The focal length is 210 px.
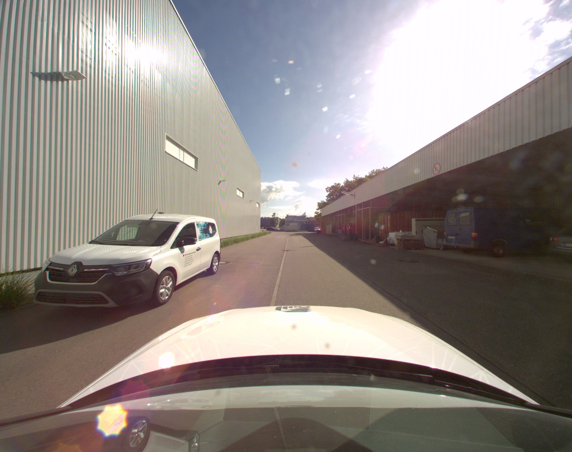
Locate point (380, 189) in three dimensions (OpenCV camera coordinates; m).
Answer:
(7.14, -2.75, 16.96)

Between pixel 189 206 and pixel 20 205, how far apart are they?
31.1 feet

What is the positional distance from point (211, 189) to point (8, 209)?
14.1 m

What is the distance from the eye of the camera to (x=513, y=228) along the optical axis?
31.2 feet

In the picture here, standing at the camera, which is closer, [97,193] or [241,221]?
[97,193]

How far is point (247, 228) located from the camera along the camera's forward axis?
35364 mm

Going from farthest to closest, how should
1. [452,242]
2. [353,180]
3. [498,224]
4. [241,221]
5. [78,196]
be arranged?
[353,180], [241,221], [452,242], [498,224], [78,196]

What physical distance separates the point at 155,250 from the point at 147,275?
48 centimetres

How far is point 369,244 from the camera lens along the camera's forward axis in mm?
16970

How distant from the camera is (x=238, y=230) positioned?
95.2 ft

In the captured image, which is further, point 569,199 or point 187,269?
point 569,199

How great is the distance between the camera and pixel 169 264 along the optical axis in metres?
4.14

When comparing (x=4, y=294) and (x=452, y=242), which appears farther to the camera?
(x=452, y=242)

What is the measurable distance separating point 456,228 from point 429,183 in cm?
963

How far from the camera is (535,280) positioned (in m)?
5.55

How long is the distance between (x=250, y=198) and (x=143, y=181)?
88.5 feet

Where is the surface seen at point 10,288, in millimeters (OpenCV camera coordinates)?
(-4817, 1086, 3682)

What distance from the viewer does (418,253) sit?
1154cm

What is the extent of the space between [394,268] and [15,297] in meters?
9.10

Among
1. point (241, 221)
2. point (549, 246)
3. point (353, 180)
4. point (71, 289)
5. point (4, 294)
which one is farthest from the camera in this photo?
point (353, 180)

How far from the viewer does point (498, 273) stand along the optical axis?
6.47 m

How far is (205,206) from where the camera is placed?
1795 cm

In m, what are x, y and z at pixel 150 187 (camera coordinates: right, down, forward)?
(-7.13, -1.86, 10.93)
